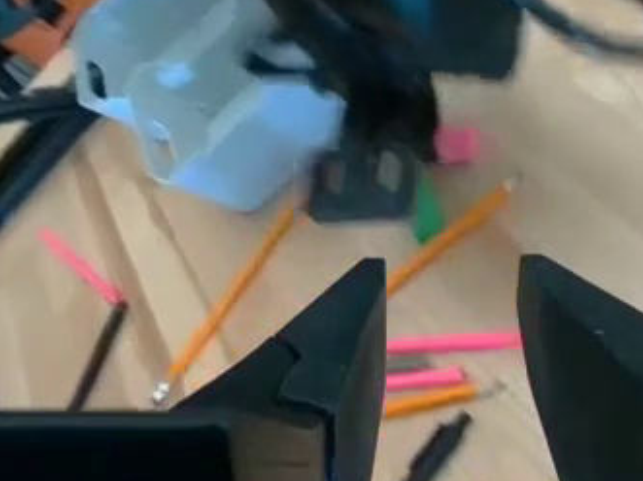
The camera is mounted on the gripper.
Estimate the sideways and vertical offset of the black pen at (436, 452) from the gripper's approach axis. 0.013 m to the right / 0.193 m down.
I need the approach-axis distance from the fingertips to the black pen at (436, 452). 0.157 m.
